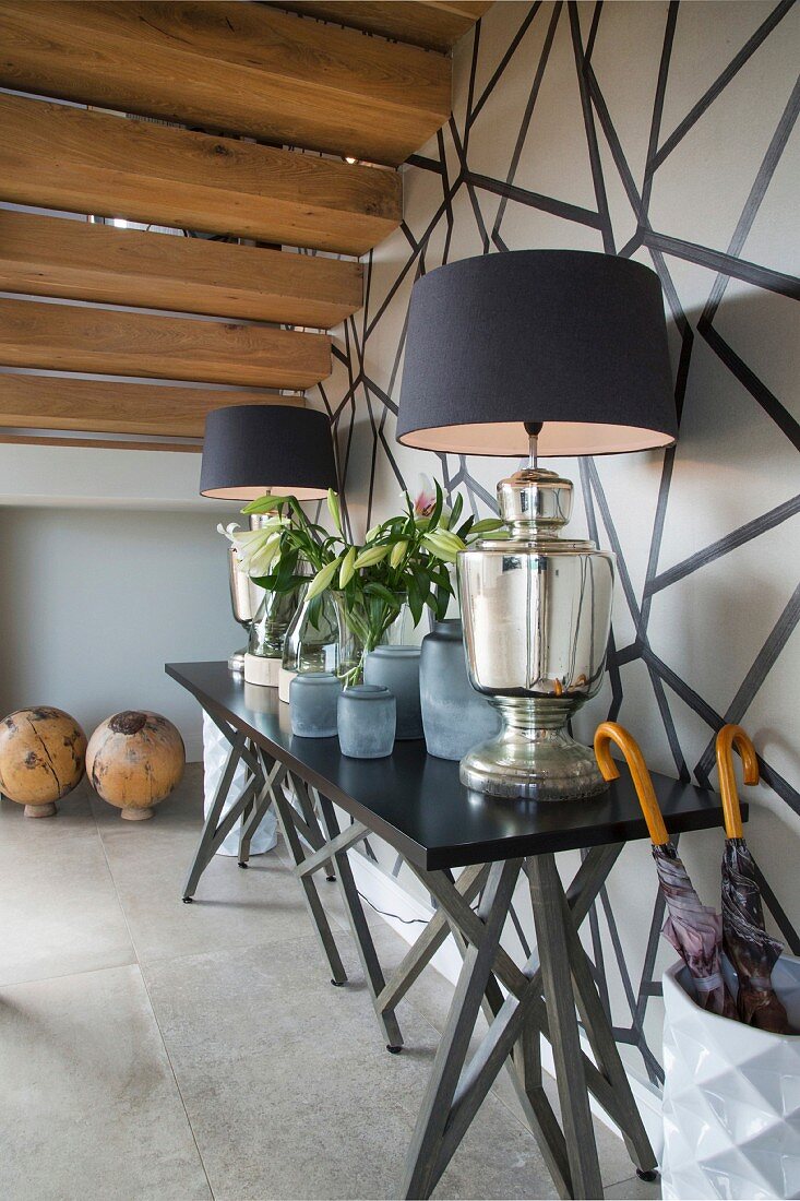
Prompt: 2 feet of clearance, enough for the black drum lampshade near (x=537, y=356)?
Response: Yes.

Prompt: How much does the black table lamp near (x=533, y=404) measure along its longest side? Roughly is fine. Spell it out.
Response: Three feet.

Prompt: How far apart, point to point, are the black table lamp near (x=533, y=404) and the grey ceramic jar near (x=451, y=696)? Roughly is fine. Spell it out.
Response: Two feet.

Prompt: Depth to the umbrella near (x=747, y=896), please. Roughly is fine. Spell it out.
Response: Five feet.

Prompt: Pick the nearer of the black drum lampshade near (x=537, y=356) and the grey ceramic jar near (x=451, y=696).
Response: The black drum lampshade.

